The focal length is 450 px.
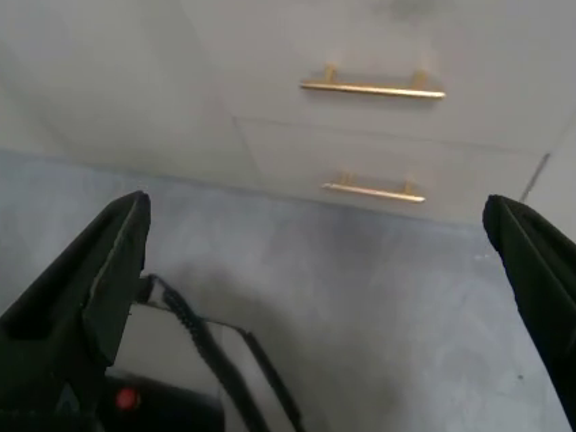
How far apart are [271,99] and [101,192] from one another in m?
0.563

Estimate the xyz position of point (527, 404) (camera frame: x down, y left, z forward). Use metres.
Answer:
(0.278, -0.354, 0.650)

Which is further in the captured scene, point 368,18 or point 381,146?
point 381,146

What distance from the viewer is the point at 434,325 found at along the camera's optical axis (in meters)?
0.731

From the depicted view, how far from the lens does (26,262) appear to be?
0.959 m

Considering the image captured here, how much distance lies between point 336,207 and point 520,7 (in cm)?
52.1

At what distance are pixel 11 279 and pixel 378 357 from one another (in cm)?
78.5

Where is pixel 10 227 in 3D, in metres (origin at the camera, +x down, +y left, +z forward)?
(0.026, 0.635, 1.006)

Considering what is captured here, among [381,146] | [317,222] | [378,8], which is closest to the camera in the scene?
[378,8]

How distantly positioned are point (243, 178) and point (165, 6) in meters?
0.392

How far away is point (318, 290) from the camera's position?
0.797 meters

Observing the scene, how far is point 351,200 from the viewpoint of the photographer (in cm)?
82.6

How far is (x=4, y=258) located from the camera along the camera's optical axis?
97.8 cm

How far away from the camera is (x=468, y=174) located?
2.048 feet

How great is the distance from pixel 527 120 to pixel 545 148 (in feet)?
0.189

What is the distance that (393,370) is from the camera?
711 millimetres

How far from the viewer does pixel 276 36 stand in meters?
0.486

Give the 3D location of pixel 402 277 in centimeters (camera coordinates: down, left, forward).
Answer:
(10.8, -20.1, 77.9)

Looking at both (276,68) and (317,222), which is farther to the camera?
(317,222)

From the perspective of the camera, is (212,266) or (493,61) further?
(212,266)

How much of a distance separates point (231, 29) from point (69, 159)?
677 millimetres

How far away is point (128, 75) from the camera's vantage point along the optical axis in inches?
25.07

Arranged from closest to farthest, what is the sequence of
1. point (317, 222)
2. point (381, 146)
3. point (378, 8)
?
point (378, 8) → point (381, 146) → point (317, 222)
